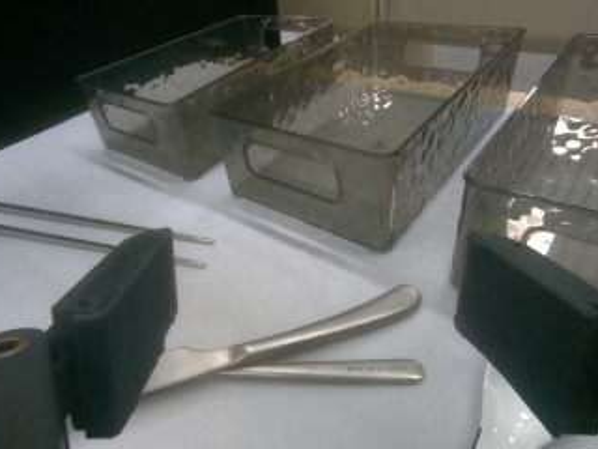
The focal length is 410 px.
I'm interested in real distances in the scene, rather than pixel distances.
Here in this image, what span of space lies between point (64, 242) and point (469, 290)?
0.326 metres

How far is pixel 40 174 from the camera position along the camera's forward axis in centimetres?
41.5

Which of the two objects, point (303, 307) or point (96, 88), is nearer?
point (303, 307)

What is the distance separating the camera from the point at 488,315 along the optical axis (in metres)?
0.086

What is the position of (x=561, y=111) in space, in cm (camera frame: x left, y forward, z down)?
(-25.0, 39.8, -10.8)

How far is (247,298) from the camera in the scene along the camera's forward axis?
0.852ft

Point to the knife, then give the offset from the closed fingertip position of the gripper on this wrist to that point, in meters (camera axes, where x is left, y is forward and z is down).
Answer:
(305, 335), offset (0.000, 0.114, 0.055)

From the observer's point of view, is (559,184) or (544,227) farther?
(559,184)

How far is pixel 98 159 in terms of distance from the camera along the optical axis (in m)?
0.427

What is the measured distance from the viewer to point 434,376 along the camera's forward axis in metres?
0.208

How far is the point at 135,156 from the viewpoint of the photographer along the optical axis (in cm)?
41.0

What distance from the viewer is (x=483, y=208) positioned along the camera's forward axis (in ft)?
0.680

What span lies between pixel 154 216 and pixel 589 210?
294mm

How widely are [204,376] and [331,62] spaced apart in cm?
32.8

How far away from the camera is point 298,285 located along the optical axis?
0.264 metres

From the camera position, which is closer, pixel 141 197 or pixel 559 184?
pixel 559 184

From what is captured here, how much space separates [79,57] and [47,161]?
0.220m

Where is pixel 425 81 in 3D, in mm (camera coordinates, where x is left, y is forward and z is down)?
(-141, 462, -161)
